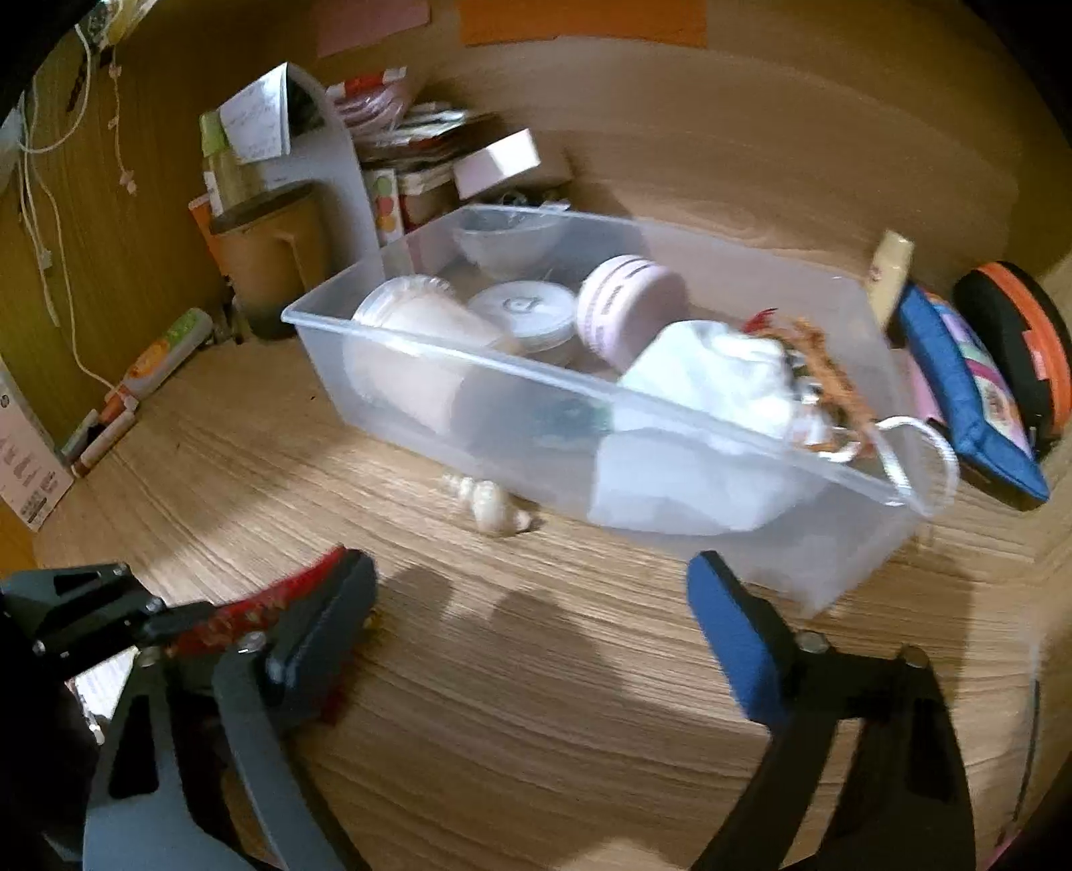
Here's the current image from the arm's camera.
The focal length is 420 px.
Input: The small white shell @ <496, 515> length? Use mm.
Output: about 35 mm
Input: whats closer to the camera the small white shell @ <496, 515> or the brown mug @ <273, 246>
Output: the small white shell
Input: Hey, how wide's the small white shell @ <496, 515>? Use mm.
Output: about 16 mm
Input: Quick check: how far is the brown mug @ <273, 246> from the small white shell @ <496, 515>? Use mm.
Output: about 244 mm
